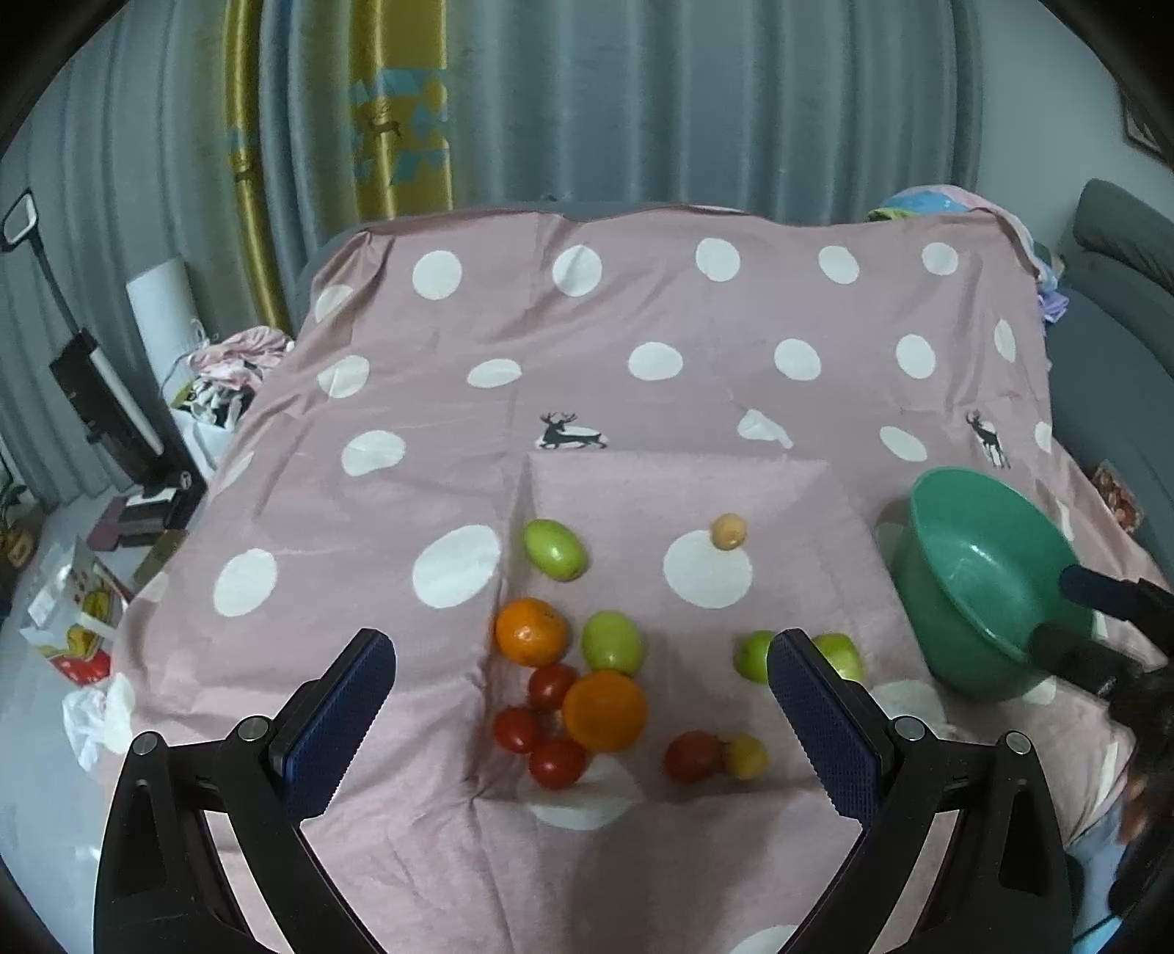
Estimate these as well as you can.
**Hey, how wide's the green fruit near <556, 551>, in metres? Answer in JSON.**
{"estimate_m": 0.035}

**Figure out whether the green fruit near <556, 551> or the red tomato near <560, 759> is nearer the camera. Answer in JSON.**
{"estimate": "red tomato"}

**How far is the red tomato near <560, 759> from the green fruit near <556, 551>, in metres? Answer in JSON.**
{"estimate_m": 0.143}

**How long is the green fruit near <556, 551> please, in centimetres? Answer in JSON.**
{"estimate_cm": 5.1}

